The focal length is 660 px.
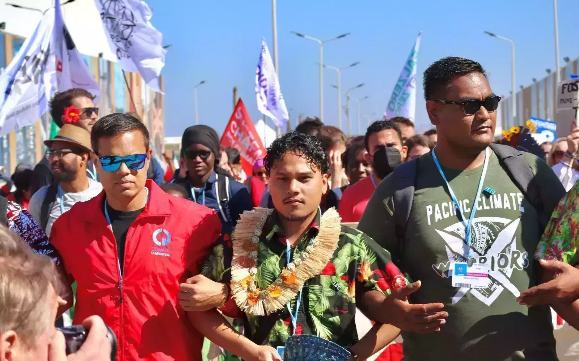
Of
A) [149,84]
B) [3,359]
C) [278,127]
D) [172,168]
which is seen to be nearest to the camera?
[3,359]

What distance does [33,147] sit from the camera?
21234 millimetres

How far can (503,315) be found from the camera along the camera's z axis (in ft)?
10.9

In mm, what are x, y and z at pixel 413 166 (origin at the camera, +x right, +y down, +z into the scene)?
(690, -78, 3680)

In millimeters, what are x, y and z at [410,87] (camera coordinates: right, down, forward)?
(2463, -1892, 13492)

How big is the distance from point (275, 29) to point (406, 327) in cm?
1697

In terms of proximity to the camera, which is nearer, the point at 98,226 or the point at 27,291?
the point at 27,291

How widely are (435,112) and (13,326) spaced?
8.37ft

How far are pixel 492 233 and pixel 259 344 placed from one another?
1.32 meters

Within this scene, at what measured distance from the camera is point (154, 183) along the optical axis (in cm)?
396

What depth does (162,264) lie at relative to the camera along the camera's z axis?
12.0 feet

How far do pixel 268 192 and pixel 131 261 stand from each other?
6.51 feet

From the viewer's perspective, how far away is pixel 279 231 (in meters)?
3.50

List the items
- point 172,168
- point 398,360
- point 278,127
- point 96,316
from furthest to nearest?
point 278,127
point 172,168
point 398,360
point 96,316

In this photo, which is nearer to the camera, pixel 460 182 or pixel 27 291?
pixel 27 291

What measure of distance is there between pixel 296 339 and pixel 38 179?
4849 mm

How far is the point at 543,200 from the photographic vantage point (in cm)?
344

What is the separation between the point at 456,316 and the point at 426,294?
0.19 metres

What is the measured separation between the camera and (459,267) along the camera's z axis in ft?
11.1

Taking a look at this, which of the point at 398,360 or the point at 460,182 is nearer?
the point at 460,182

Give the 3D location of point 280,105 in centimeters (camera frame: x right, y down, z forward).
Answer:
(-18, -153, 1349)

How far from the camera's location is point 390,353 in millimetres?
5195

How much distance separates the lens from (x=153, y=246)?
367 centimetres
